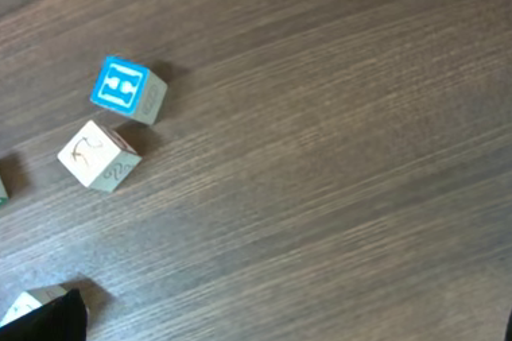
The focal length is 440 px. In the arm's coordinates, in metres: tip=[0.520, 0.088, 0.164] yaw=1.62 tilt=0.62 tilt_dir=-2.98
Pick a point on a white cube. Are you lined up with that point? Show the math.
White cube: pixel (99, 157)
Where the gripper would land if it went straight down: (321, 267)
Gap right in the image ≈ -0.131 m
Gap up in the image ≈ 0.065 m
Image right, in the arm's axes = (cos(yaw), sin(yaw)) = (cos(1.62), sin(1.62)) = (-0.049, 0.999)
Image up, in the arm's axes = (-sin(yaw), cos(yaw)) = (-0.999, -0.049)
Move = gap right × image right + gap up × image up = -0.131 × (-0.049, 0.999) + 0.065 × (-0.999, -0.049) = (-0.059, -0.134) m
Goal = tip + move = (0.520, 0.088) + (-0.059, -0.134) = (0.461, -0.046) m
Distance to move = √((-0.059)² + (-0.134)²) = 0.146 m
Lined up (within 0.02 m)? 0.146 ≥ 0.02, so no
